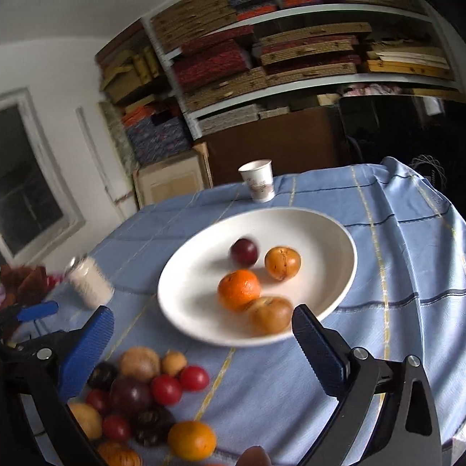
In this image, is the dark plum located at 243,251 narrower than 8 centimeters? Yes or no?
yes

